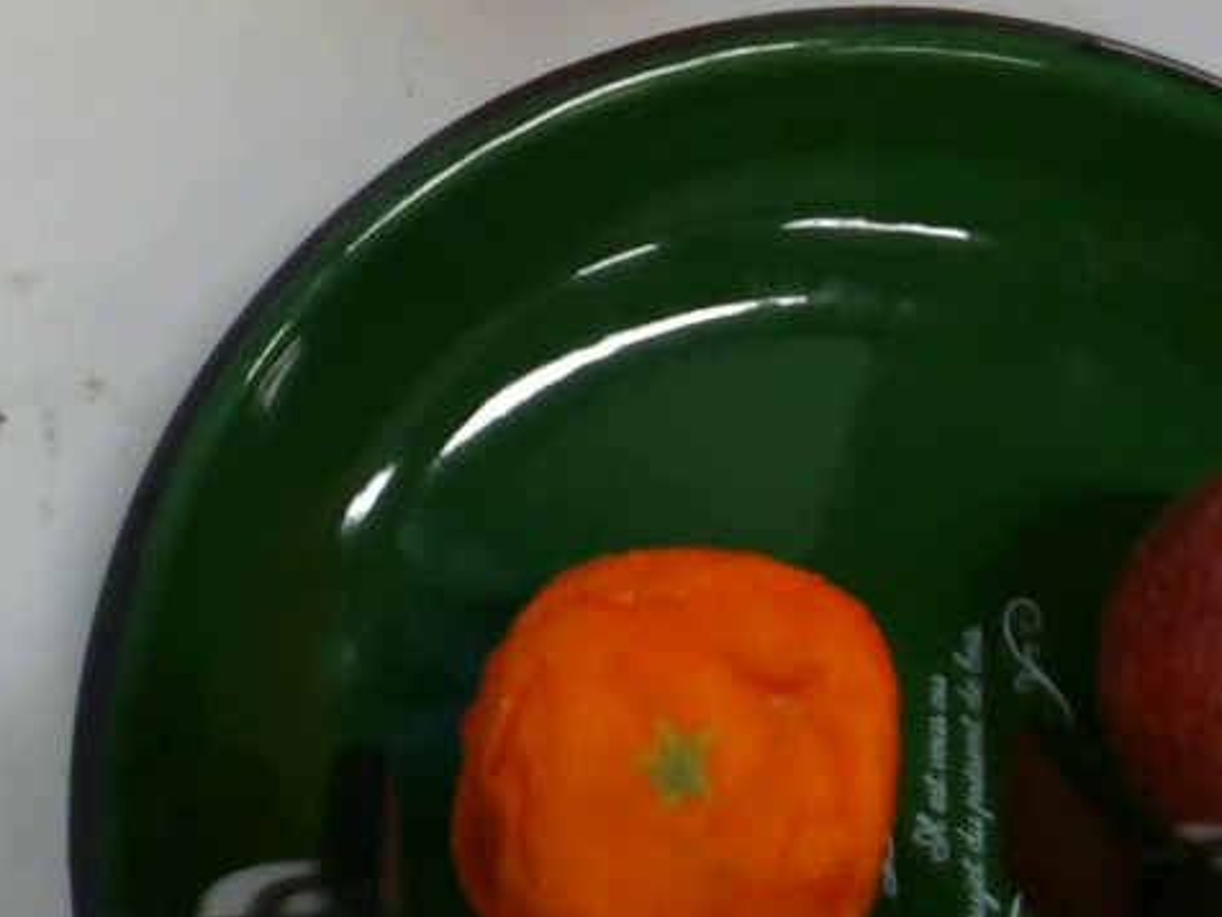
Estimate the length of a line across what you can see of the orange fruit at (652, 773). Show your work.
True span ≈ 4.9 cm
Opposite edges: (466, 755), (890, 798)
Span in pixels = sqrt((890 - 466)^2 + (798 - 755)^2) = 426 px
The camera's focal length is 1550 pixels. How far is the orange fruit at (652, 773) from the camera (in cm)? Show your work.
Distance from the camera = focal length * true span / span in pixels = 1550 * 4.9 / 426 = 17.8 cm
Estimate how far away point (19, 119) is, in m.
0.27
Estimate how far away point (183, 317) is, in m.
0.26
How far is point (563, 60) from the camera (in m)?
0.27
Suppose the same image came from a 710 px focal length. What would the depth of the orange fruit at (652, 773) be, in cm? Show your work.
Distance from the camera = focal length * true span / span in pixels = 710 * 4.9 / 426 = 8.2 cm
